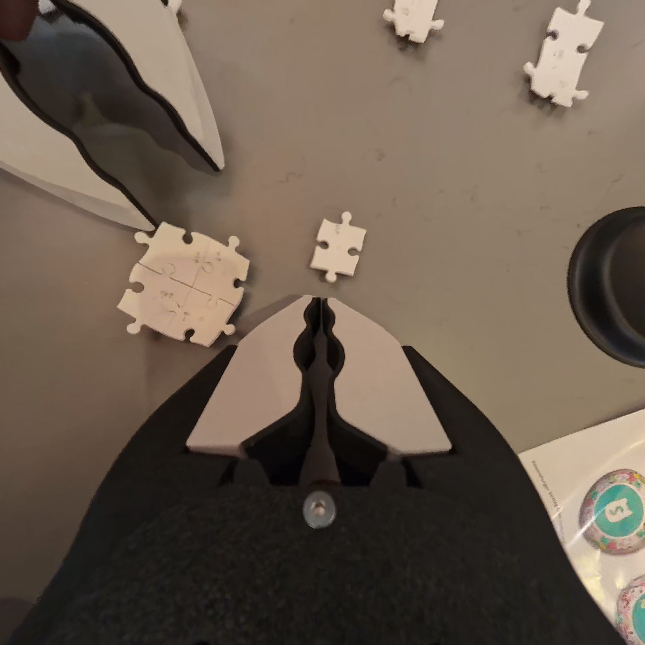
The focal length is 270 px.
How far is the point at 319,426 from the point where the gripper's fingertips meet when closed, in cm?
6.6

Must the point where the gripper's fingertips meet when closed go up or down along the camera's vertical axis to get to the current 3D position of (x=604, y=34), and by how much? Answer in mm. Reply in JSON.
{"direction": "up", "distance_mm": 162}

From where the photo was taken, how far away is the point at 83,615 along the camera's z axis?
38mm

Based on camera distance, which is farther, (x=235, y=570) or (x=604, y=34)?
(x=604, y=34)

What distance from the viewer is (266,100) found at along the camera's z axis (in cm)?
15.5

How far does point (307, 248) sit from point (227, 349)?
0.081 m

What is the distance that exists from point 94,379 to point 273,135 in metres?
0.165

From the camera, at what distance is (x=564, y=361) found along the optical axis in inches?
5.91

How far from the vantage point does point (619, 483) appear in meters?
0.145

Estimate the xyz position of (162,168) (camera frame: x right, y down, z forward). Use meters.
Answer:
(-0.089, -0.086, 0.151)

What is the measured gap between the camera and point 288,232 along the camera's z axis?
151mm

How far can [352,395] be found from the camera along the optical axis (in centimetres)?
7.6

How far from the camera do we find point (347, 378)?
0.267ft

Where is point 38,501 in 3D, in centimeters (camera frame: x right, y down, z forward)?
(-14.4, 9.1, 13.8)

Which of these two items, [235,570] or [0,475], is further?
[0,475]

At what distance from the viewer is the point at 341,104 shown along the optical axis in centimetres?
15.6

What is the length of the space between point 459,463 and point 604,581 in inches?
6.95

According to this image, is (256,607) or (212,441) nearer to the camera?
(256,607)

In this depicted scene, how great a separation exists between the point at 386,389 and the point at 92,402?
0.507 feet

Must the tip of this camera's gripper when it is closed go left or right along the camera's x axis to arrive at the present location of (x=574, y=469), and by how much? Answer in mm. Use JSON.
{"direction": "right", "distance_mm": 136}

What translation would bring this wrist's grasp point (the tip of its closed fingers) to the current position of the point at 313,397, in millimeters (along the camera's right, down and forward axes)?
(-4, 51, 3)

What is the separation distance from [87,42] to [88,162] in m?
0.113

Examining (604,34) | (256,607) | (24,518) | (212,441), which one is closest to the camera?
(256,607)

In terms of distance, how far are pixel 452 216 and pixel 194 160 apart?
5.86 inches

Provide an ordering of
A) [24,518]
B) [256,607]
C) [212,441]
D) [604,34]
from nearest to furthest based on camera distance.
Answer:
1. [256,607]
2. [212,441]
3. [24,518]
4. [604,34]

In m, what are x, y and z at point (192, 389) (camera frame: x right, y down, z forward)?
(-0.037, 0.019, 0.077)

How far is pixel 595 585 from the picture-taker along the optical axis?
0.465 feet
